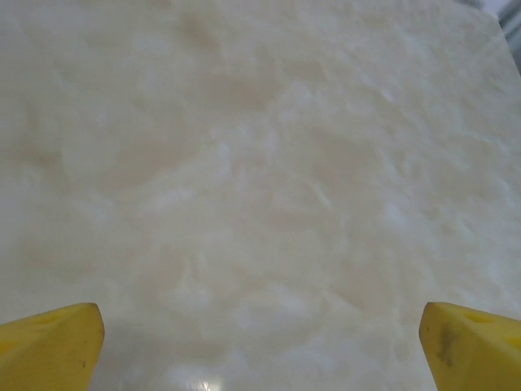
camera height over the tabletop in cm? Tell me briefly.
The camera is 15.0 cm above the tabletop.

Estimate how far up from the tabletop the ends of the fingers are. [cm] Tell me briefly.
The fingertips are 5.6 cm off the tabletop.

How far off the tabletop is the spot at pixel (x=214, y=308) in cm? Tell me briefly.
Relative to the tabletop, the height of the spot at pixel (x=214, y=308) is 0.0 cm.

